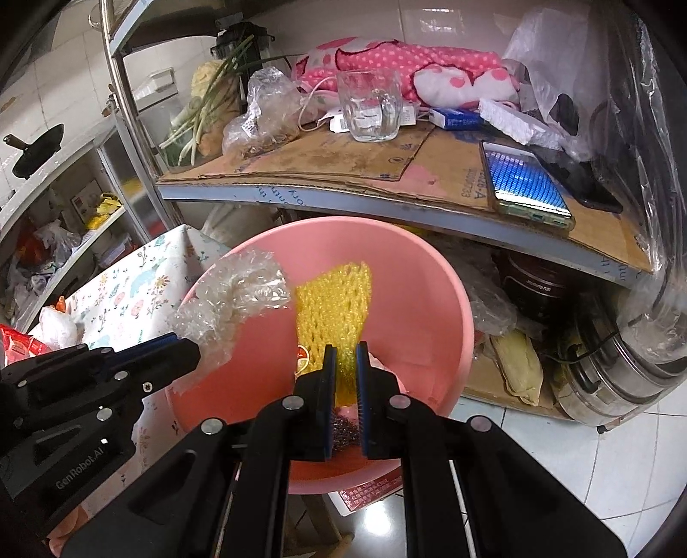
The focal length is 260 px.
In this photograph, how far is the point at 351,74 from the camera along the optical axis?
23.5cm

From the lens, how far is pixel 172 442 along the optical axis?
0.124m

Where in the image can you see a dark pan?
(38, 155)

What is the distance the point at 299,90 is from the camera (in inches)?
12.33

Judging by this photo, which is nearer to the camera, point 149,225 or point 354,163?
point 354,163

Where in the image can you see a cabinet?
(86, 206)

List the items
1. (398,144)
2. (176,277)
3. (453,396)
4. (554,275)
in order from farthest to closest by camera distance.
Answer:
1. (554,275)
2. (398,144)
3. (176,277)
4. (453,396)

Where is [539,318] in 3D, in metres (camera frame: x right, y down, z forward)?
(0.393, 0.072, 0.423)

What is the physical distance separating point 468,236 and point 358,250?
105 mm

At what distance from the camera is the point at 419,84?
1.113 ft

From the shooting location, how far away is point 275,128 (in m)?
0.321

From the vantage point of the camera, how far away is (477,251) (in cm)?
49.0

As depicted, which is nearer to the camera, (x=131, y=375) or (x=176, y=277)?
(x=131, y=375)

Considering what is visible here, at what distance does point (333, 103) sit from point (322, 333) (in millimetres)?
400

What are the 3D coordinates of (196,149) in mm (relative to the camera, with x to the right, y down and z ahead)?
(-270, -244, 383)

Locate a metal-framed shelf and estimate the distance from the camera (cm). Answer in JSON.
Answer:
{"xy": [300, 195], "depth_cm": 29.8}

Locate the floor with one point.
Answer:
[601,463]

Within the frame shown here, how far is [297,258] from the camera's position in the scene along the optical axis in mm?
257

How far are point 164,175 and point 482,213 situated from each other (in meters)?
0.591

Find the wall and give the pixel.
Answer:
(429, 25)

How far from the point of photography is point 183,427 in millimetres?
130

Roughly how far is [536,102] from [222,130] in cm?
55.3
